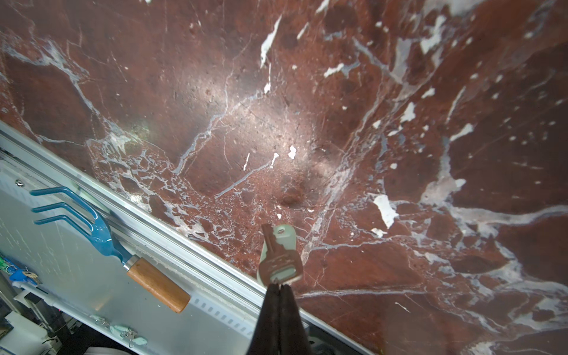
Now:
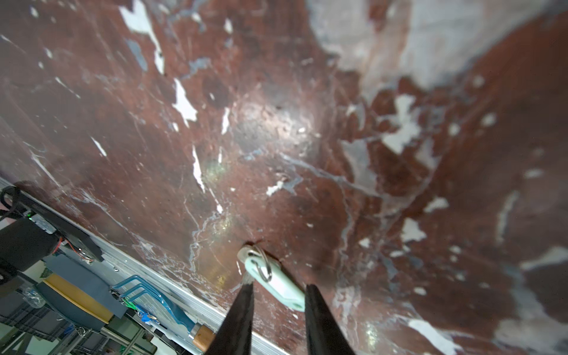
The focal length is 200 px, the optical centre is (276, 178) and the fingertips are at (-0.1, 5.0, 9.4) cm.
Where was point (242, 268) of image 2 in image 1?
[250, 161]
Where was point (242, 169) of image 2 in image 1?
[315, 48]
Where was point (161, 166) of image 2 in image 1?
[225, 30]
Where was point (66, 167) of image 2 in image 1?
[46, 2]
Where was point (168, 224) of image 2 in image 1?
[183, 105]
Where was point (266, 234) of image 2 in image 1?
[301, 117]
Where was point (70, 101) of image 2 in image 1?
out of view
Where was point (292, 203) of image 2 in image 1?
[340, 86]
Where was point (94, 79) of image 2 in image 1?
out of view
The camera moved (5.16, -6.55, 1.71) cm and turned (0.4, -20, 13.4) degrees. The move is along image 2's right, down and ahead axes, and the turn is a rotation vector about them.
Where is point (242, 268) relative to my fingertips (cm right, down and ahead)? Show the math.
Same point in image 1: (250, 161)
Lens distortion: small
Without the rotation = (250, 161) rotated by (-0.4, 20, -13.4) degrees = (317, 160)
Disparity in y = 160 - 268 = -108 px
Pixels from centre = 160 - 178 = -18 px
Depth = (focal length · move down - pixels from centre · move ahead) / disparity = (200 · (-6.55) - (-18) · 1.71) / (-108) = (-1310 - (-30.78)) / (-108) = -1279.22 / (-108) = 11.8 cm
Right of the camera ≈ -2.1 cm
Down from the camera ≈ 5.0 cm
Offset = (right, down, depth) - fingertips = (-2.1, 5.0, 11.8) - (-0.1, 5.0, 9.4) = (-2.0, 0.0, 2.4) cm
Between the fingers? no
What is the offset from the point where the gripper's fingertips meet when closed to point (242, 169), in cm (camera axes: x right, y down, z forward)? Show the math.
Same point in image 1: (315, 48)
Lens distortion: small
Without the rotation = (315, 48) rotated by (-0.4, 20, -13.4) degrees = (358, 21)
Disparity in y = 21 - 169 = -148 px
Pixels from centre = 21 - 178 = -157 px
Depth = (focal length · move down - pixels from centre · move ahead) / disparity = (200 · (-6.55) - (-157) · 1.71) / (-148) = (-1310 - (-268.47)) / (-148) = -1041.53 / (-148) = 7.0 cm
Right of the camera = (x - centre x) · depth / focal length = (242 - 276) · 7.0 / 200 = -1.2 cm
Down from the camera = (y - centre y) · depth / focal length = (169 - 178) · 7.0 / 200 = -0.3 cm
Offset = (right, down, depth) - fingertips = (-1.2, -0.3, 7.0) - (-0.1, 5.0, 9.4) = (-1.1, -5.3, -2.4) cm
Between the fingers? no
